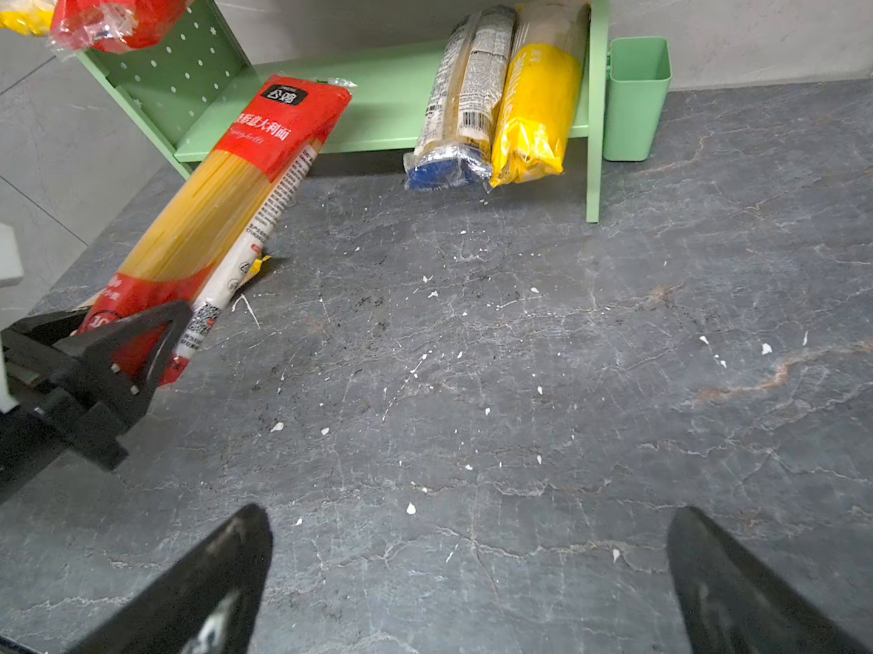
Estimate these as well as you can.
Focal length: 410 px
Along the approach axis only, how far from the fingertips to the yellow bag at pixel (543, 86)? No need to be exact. 32cm
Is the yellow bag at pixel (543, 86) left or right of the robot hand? right
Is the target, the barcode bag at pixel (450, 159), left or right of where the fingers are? left
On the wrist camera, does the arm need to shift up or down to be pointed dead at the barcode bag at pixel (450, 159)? up
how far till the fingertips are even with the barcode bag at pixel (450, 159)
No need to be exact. 27cm
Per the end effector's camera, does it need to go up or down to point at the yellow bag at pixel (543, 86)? up
